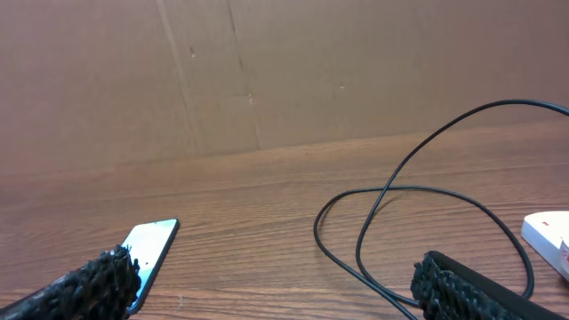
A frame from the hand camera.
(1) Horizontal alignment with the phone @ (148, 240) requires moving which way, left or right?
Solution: left
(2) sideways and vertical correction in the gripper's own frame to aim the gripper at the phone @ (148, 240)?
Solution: left 192 mm; down 205 mm
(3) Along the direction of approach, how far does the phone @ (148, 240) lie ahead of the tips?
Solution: roughly 251 mm
